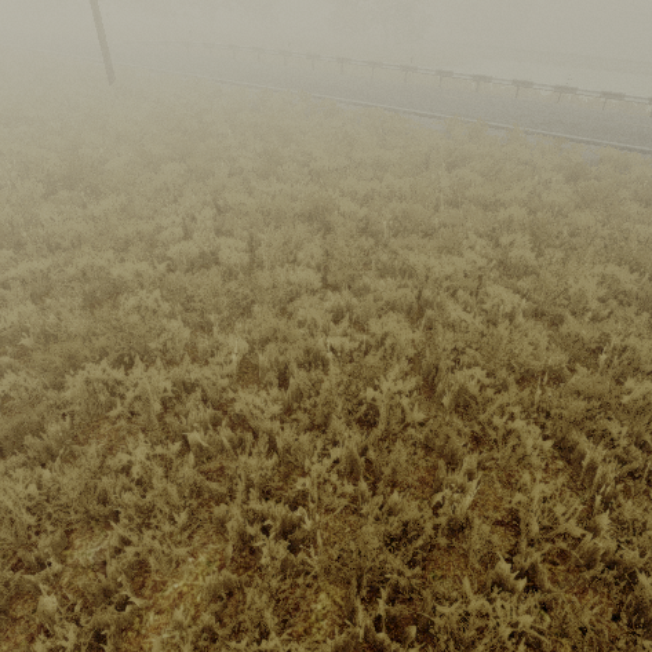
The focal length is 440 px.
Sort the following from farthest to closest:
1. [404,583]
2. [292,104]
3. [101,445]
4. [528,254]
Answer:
[292,104] > [528,254] > [101,445] > [404,583]

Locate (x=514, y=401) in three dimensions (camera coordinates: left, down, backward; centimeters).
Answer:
(-183, 73, -418)

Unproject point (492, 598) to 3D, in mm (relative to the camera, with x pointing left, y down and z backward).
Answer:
(-1195, 1937, -3157)

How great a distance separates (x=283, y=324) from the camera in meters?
4.96

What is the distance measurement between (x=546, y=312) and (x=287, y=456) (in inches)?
169

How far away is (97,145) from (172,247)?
21.2 feet

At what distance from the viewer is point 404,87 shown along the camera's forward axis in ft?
68.7

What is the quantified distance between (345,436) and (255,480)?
2.92 ft

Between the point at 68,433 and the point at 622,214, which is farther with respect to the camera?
the point at 622,214

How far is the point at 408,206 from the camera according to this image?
8.10 meters

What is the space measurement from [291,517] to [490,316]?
12.8ft

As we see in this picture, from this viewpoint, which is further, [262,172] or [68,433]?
[262,172]

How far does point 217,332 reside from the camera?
5.30 metres

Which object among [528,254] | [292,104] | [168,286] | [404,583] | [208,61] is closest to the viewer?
[404,583]

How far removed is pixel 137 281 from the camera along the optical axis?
19.4ft

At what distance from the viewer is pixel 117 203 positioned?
7.70m

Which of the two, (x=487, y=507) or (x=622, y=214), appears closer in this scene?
(x=487, y=507)

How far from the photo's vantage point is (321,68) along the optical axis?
27.9m

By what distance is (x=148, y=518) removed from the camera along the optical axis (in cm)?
378

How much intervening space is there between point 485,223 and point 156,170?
735 cm

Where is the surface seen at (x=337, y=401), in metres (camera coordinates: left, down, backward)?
(-0.11, 0.69, -4.13)
